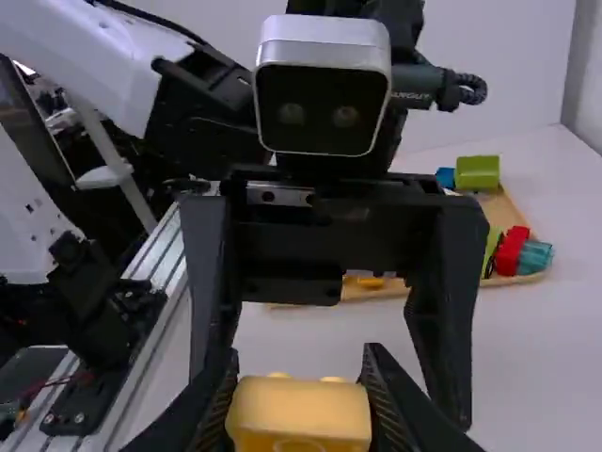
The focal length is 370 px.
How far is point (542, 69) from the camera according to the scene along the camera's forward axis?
66.2 cm

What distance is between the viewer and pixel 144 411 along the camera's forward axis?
43.2 cm

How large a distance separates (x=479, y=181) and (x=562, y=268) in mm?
182

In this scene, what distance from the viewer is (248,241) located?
0.174m

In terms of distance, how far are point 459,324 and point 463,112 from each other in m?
0.704

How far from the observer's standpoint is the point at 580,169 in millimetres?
588

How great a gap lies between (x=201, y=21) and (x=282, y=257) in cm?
65.0

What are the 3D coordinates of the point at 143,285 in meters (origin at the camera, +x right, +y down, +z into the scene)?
(-0.232, 0.081, 0.537)

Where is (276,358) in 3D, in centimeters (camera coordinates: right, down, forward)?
(-3.2, 15.5, 44.6)

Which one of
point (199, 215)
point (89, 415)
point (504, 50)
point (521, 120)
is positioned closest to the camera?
point (199, 215)

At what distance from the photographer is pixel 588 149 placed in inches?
24.67

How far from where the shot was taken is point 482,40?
0.644 meters

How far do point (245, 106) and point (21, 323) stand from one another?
1.121 feet

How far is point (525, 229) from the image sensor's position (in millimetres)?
462

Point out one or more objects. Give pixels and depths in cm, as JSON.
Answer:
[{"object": "yellow block", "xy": [299, 410], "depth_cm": 7.9}]

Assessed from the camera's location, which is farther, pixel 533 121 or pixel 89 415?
pixel 533 121

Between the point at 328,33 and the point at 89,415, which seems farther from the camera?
the point at 89,415

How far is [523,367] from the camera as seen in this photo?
1.183 feet
